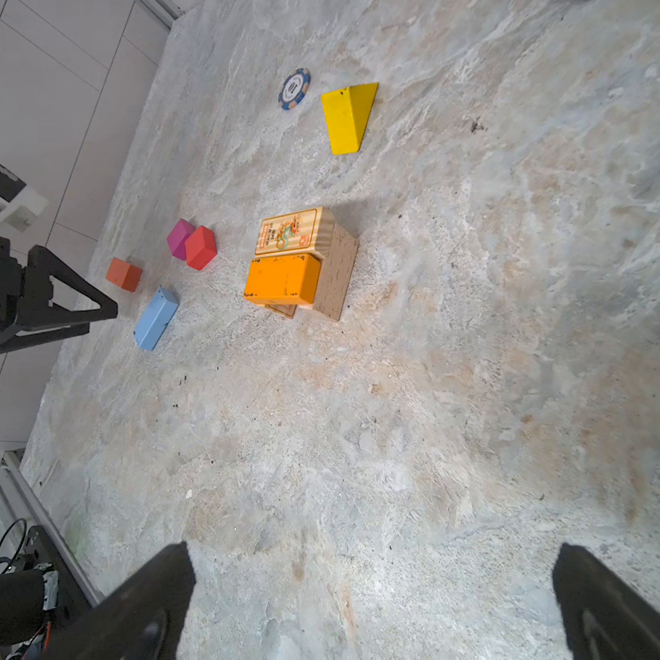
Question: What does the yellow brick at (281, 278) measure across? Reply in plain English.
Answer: The width of the yellow brick at (281, 278) is 1.3 inches.

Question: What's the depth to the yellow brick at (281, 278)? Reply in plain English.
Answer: The distance between the lens and the yellow brick at (281, 278) is 9.9 inches.

